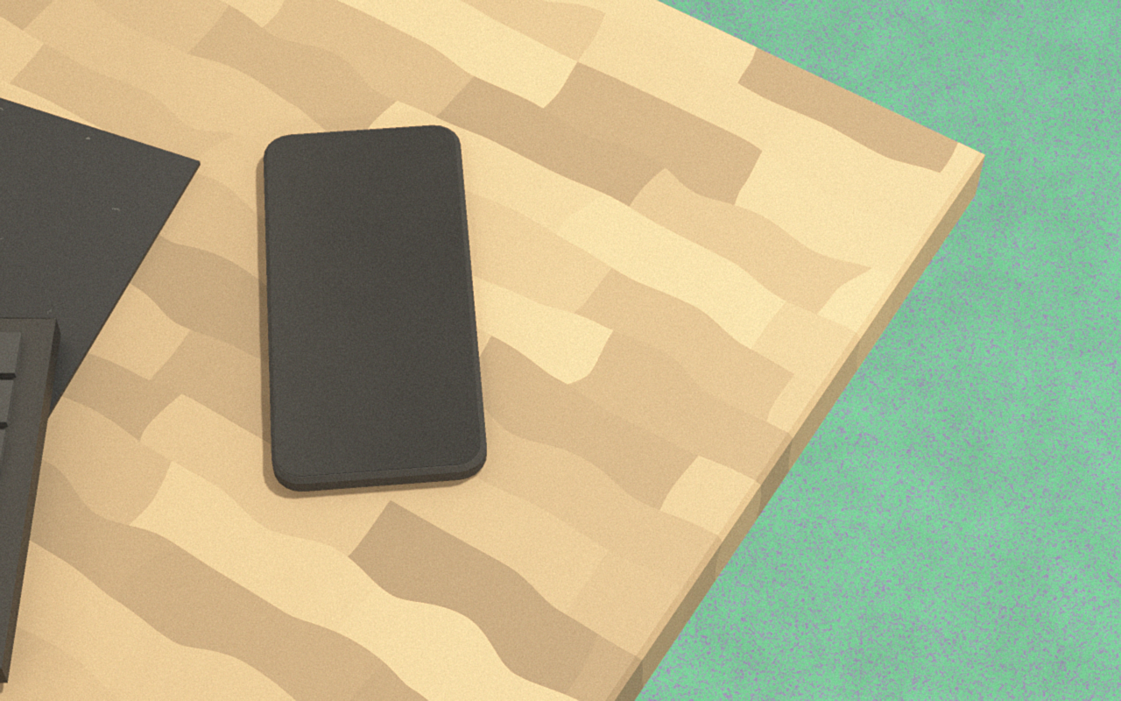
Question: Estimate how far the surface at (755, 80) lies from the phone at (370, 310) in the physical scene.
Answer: about 17.5 cm

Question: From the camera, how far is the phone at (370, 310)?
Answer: about 80.5 cm

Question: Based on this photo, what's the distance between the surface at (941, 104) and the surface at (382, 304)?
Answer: about 125.1 cm

